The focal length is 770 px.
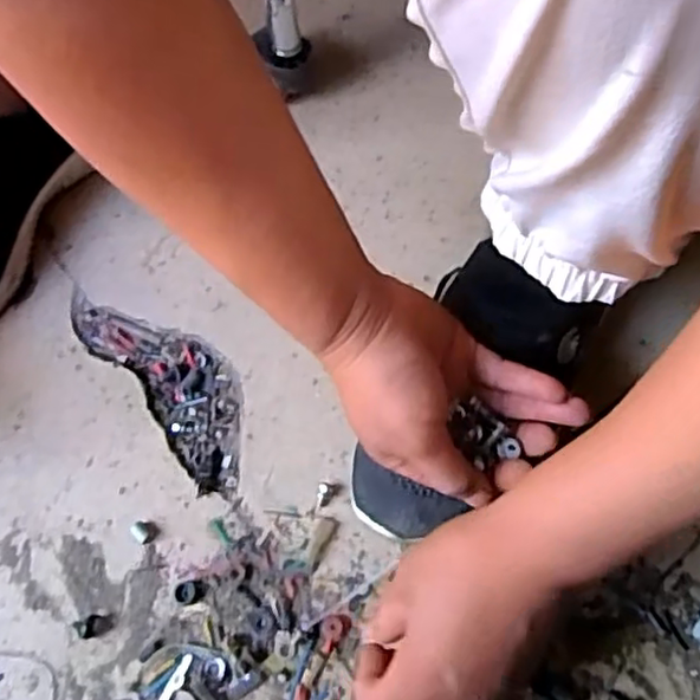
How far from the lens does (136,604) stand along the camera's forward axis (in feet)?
1.47

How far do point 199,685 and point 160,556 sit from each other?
0.239 feet

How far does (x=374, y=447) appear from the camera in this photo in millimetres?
383

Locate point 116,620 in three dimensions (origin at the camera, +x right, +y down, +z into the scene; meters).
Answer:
(-0.126, 0.146, 0.446)

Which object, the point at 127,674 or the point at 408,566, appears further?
the point at 127,674

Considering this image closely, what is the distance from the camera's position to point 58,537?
0.47 m

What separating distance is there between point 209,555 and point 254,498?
39mm

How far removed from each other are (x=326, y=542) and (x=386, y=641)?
70 mm

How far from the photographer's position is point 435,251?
52.2cm

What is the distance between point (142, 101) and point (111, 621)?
0.993ft

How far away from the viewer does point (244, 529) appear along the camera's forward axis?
460 mm

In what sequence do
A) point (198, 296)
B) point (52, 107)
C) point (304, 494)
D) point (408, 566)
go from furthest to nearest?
point (198, 296) > point (304, 494) > point (408, 566) > point (52, 107)

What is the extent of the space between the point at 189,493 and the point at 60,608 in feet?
0.29

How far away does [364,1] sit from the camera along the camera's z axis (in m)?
0.61

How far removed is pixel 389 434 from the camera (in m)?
0.36

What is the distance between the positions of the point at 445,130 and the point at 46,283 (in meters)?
0.30

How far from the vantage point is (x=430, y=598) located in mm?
348

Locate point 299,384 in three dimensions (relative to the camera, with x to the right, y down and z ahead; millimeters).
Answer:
(-30, 21, 494)

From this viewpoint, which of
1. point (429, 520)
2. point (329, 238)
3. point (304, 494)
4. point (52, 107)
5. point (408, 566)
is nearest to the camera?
point (52, 107)

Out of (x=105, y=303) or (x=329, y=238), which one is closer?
(x=329, y=238)

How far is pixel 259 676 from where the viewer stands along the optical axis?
428 millimetres

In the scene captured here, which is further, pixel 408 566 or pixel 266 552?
pixel 266 552

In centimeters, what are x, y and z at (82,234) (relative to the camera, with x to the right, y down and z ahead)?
(-18.8, -8.3, 55.4)
